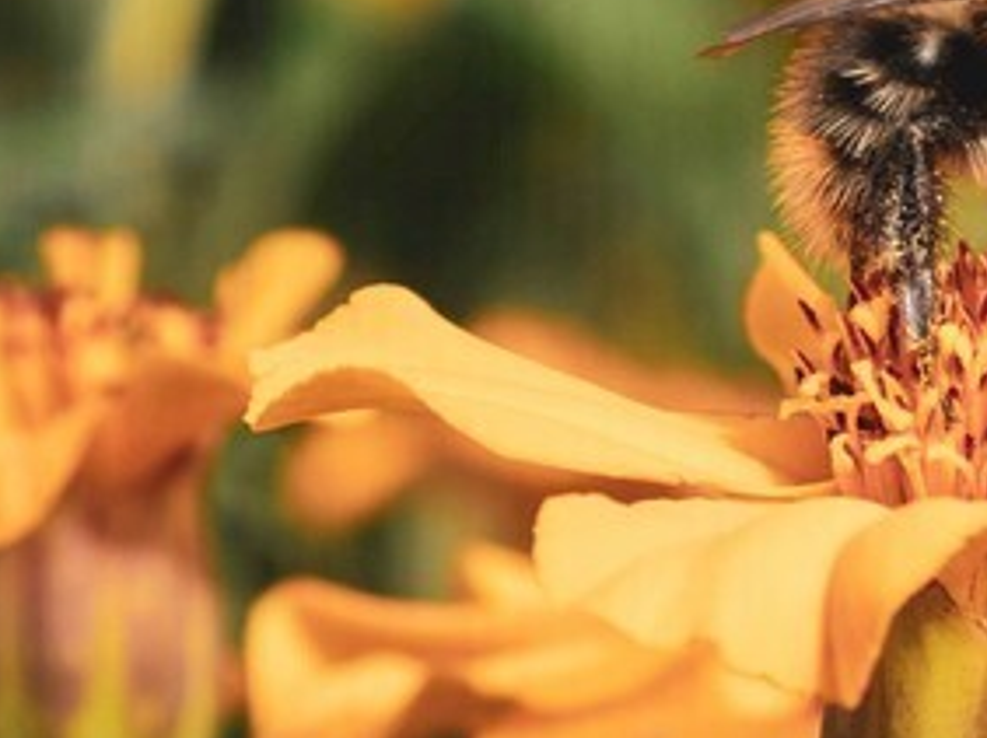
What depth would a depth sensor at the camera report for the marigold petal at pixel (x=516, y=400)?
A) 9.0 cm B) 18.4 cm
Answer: B
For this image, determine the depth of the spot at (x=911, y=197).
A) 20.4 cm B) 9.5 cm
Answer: A
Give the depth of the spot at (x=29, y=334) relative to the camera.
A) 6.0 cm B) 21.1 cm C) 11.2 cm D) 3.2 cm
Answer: B
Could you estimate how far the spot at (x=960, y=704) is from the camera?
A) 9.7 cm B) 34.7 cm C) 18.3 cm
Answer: C
